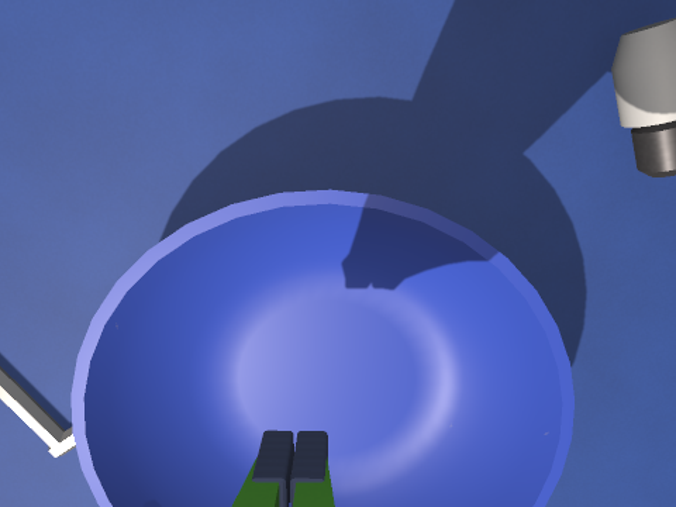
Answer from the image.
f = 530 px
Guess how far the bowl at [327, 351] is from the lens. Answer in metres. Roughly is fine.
0.15m

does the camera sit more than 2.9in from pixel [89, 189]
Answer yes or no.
yes

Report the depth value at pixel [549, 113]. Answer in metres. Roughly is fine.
0.13m

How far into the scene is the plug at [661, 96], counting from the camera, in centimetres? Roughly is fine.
12cm

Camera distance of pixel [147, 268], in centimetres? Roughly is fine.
12cm

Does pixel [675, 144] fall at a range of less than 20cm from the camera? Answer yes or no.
yes

